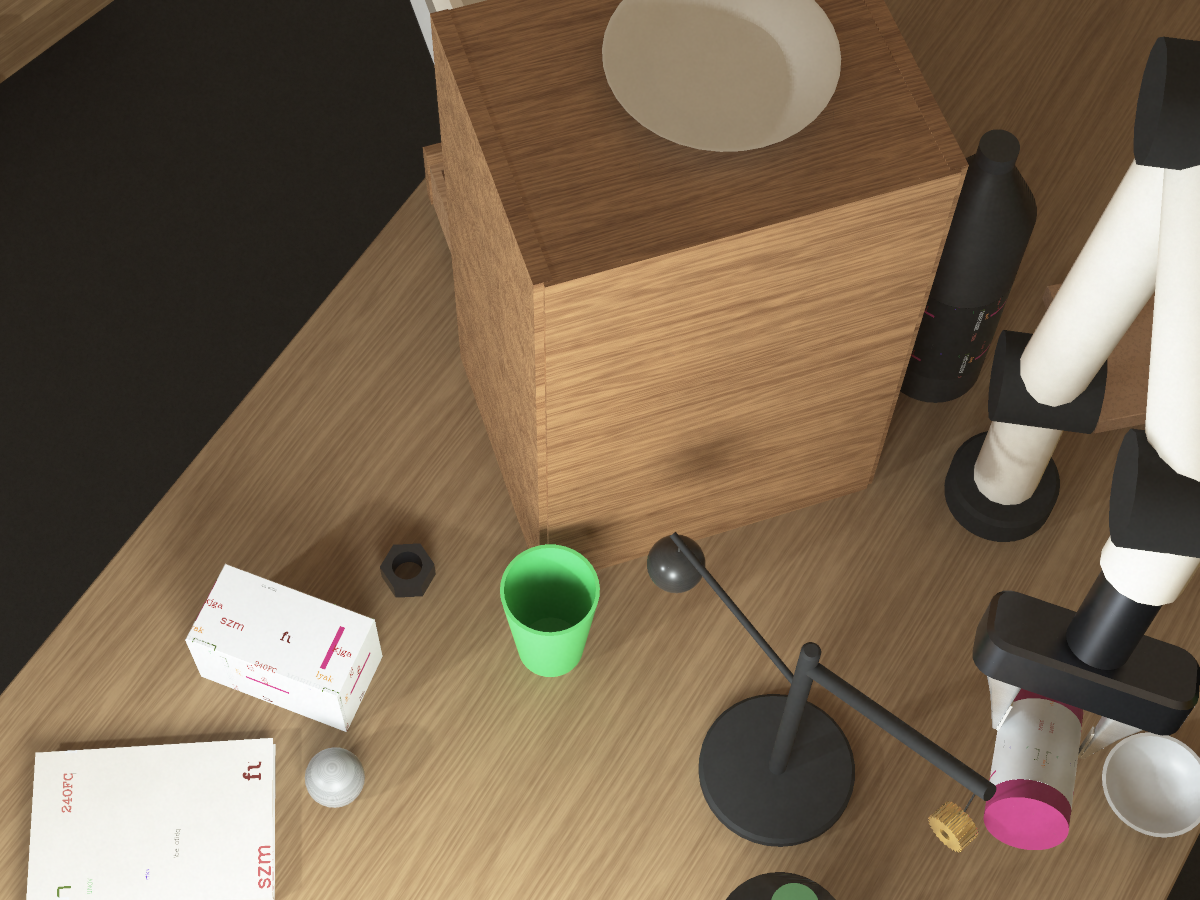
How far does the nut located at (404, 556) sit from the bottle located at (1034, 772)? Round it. 2 ft or so.
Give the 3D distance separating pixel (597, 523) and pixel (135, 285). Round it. Approximately 4 ft.
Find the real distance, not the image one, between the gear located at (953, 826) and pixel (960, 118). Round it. About 3 ft.
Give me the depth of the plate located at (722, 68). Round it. I'd estimate 4 ft.
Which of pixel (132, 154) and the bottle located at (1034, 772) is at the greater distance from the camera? Pixel (132, 154) sits farther back.
